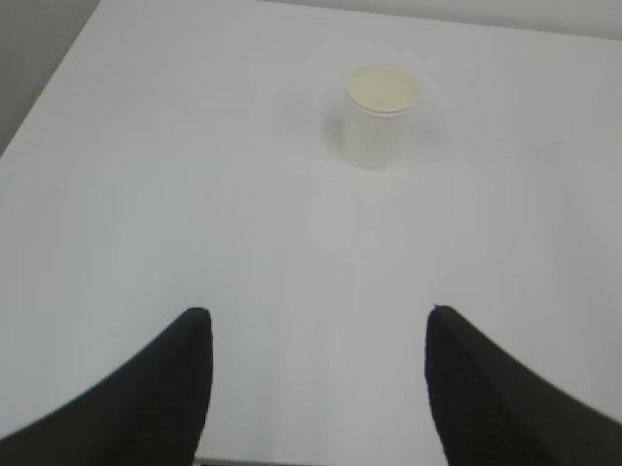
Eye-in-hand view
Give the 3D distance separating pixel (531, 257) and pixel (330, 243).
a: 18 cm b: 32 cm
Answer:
a
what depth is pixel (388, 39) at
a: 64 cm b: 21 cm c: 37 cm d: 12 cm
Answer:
a
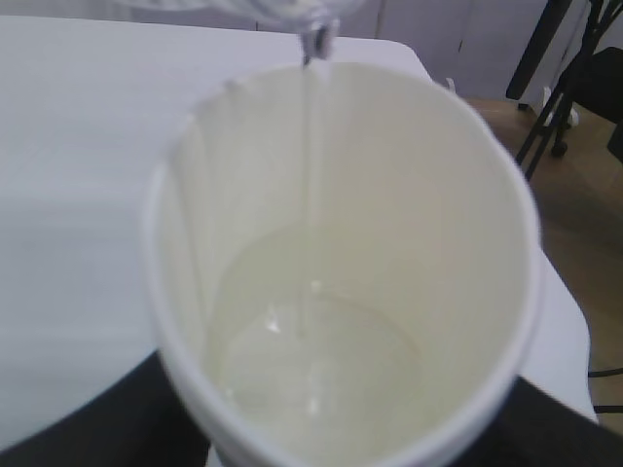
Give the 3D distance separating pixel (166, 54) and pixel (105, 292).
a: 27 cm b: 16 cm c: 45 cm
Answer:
a
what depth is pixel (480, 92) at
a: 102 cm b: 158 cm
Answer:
b
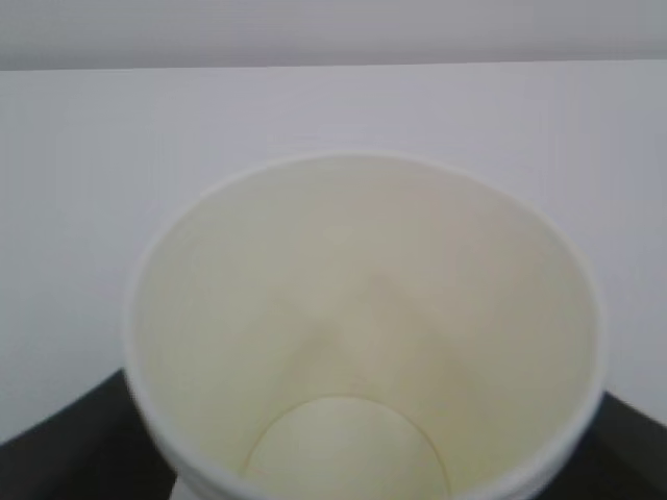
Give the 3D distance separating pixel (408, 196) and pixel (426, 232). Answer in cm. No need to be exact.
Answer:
1 cm
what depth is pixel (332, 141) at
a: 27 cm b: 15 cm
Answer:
a
